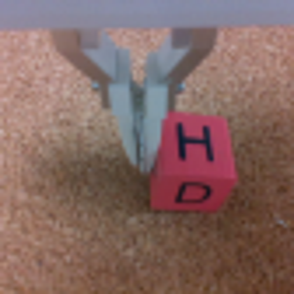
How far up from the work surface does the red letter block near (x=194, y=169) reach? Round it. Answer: 4 cm
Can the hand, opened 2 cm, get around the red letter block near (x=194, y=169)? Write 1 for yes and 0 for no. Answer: 0
